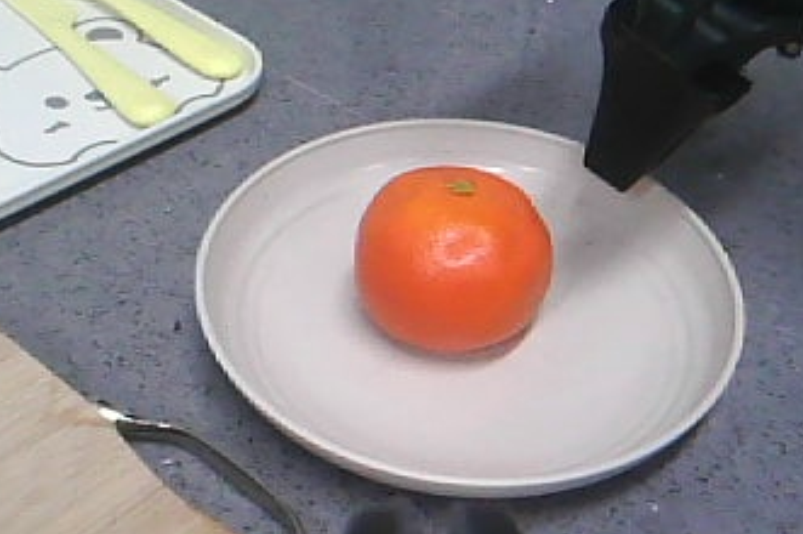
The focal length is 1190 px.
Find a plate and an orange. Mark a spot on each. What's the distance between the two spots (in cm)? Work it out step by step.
Plate: pixel (629, 350), depth ≈ 44.5 cm
Orange: pixel (452, 263), depth ≈ 40.3 cm
Gap across the image ≈ 7.4 cm
Depth gap = 44.5 - 40.3 = 4.2 cm
Total distance = √(gap across the image² + depth gap²) = √(7.4² + 4.2²) = 8.5 cm
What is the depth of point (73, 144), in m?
0.513
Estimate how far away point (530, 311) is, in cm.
42.5
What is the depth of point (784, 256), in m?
0.496
